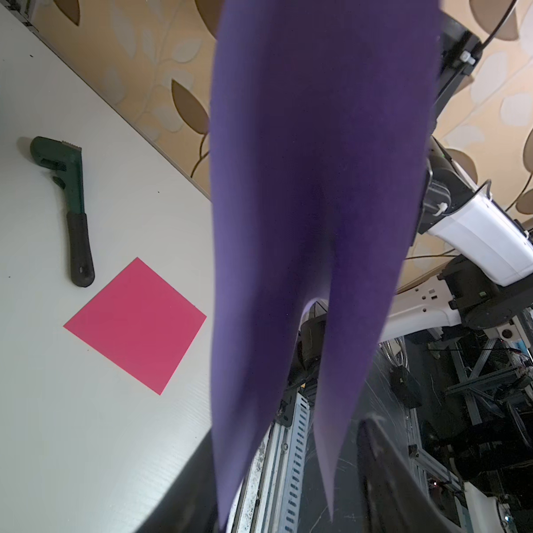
I need the width of the paper at (139, 323). (Unit: inches) Digits only. -> 5.7
What's the distance to the paper at (139, 323) from the camera position, in inches? Digits only. -> 16.9
